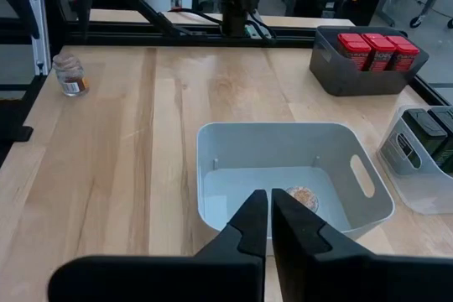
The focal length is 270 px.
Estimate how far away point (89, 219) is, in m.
0.306
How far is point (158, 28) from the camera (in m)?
0.564
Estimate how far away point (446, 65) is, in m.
2.538
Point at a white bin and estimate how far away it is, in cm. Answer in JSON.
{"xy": [255, 155], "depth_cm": 37.3}
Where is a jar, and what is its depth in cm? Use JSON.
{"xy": [67, 64], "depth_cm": 40.9}
